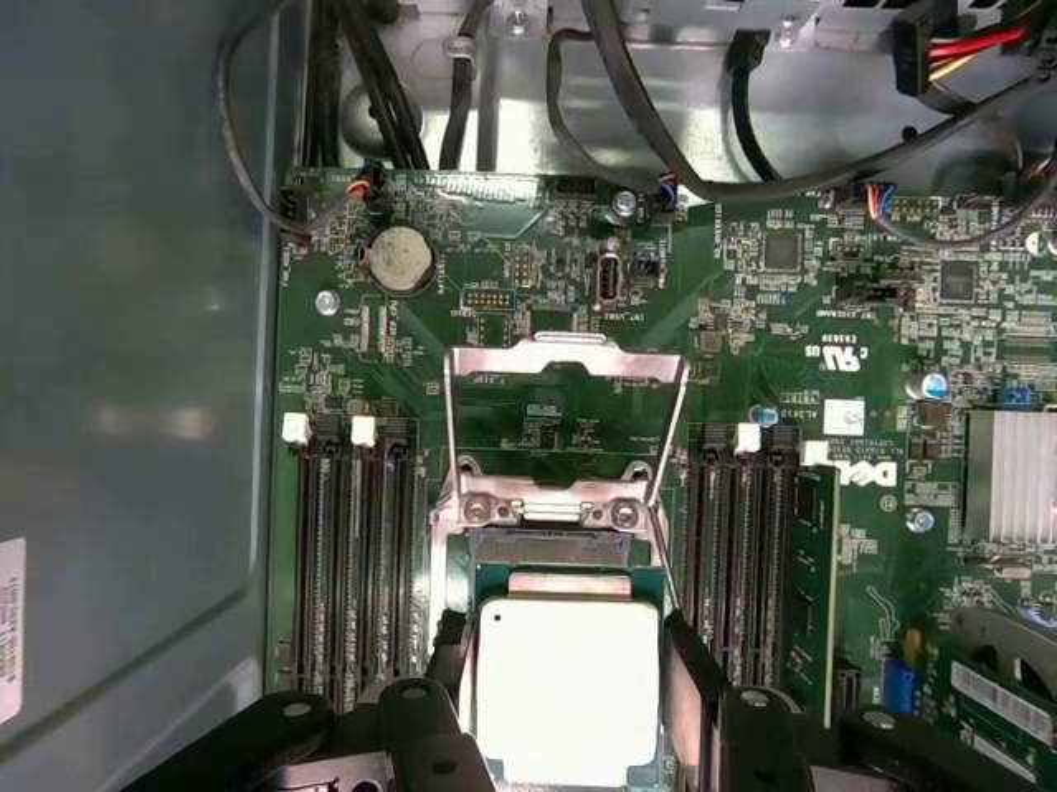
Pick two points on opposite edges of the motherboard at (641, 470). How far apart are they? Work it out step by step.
Actual span: about 24.2 cm
Endpoints: (274, 446), (1042, 498)
Span in pixels = sqrt((1042 - 274)^2 + (498 - 446)^2) = 770 px
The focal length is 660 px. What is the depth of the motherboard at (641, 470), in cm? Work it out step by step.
Distance = focal length * actual span / span in pixels = 660 * 24.2 / 770 = 20.7 cm
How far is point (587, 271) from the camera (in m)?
0.211
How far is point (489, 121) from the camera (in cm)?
22.4
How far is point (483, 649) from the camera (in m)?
0.146
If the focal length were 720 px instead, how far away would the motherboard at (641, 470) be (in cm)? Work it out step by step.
Distance = focal length * actual span / span in pixels = 720 * 24.2 / 770 = 22.6 cm
